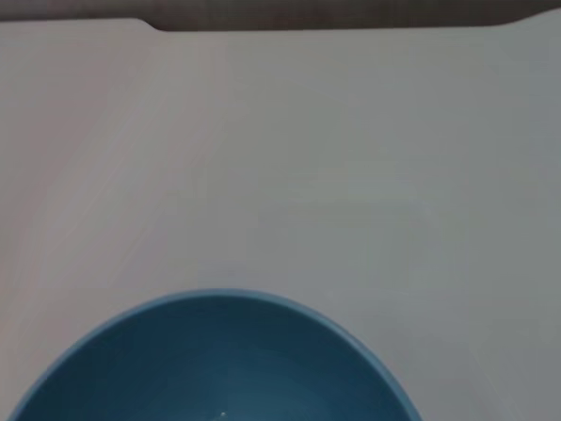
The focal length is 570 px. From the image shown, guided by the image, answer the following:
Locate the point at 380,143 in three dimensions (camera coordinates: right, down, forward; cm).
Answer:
(7.0, -4.7, 39.8)

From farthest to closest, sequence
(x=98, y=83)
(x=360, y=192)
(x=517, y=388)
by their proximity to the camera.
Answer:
(x=98, y=83), (x=360, y=192), (x=517, y=388)

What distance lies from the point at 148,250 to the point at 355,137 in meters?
0.163

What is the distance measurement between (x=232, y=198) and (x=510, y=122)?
196mm

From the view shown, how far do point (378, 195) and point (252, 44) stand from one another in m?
0.225

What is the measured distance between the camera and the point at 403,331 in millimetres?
302

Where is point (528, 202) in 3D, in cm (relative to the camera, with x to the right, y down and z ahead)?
(14.9, -0.5, 34.1)

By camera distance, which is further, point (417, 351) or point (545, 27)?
point (545, 27)

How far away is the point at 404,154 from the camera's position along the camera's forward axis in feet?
1.267

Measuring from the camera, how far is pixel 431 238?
33.7 cm

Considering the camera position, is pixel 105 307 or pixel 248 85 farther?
pixel 248 85

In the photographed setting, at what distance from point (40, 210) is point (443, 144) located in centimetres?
29.1

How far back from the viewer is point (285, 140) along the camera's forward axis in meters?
0.418

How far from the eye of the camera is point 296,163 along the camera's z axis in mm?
400

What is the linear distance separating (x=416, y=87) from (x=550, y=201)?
0.140m

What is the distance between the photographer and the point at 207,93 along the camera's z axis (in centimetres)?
47.7

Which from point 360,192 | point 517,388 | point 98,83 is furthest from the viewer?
point 98,83

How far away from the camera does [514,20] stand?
506 millimetres

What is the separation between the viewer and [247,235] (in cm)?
36.5

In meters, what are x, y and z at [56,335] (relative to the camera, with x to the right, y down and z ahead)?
(-0.133, 0.074, 0.344)

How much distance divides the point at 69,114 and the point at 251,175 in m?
0.195

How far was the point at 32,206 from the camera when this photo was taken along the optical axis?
42.5 cm

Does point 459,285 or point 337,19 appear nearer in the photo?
point 459,285
